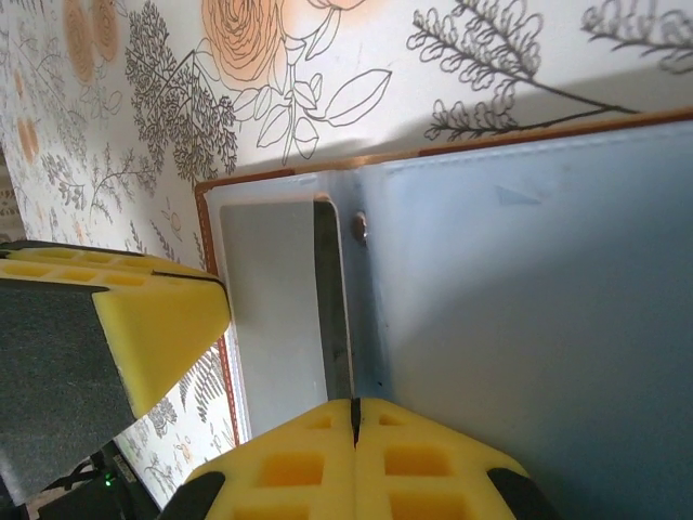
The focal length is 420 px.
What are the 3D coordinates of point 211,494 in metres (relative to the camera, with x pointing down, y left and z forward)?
(0.032, 0.019, 0.057)

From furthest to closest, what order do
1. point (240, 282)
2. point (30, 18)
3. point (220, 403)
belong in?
1. point (30, 18)
2. point (220, 403)
3. point (240, 282)

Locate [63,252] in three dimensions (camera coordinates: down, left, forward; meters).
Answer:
(-0.002, 0.092, 0.134)

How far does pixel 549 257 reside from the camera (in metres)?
0.065

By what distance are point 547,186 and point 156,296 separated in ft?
0.320

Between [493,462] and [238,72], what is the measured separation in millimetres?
112

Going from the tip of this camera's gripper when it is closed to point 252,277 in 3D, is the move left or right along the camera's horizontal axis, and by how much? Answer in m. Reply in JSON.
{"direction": "left", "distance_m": 0.031}

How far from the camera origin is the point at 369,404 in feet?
0.283

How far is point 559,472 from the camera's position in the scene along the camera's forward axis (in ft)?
0.234

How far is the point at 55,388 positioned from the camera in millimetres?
102

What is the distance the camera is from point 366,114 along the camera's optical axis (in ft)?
0.291

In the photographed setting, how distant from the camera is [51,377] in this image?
101 mm

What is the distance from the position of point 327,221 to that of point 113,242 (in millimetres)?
195

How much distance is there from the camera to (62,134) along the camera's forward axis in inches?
10.60

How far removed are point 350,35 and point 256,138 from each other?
4.3 cm

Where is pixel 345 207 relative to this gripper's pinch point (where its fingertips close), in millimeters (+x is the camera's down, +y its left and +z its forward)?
(-47, 2, 1)

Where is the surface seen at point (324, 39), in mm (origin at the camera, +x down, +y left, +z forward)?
(-48, 6, 92)

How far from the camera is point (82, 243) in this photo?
298mm

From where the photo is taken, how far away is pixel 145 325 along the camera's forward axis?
0.360ft

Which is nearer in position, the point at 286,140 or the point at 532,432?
the point at 532,432

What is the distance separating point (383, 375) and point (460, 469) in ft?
0.111

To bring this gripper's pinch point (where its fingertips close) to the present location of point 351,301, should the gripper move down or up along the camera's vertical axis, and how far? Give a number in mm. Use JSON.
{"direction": "up", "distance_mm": 26}

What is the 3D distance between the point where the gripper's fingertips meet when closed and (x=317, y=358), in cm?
2.4

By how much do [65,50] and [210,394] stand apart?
196 mm

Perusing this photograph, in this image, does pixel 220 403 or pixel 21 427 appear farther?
pixel 220 403

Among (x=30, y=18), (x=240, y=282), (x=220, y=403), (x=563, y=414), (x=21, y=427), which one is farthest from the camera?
(x=30, y=18)

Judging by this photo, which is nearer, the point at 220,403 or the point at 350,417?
the point at 350,417
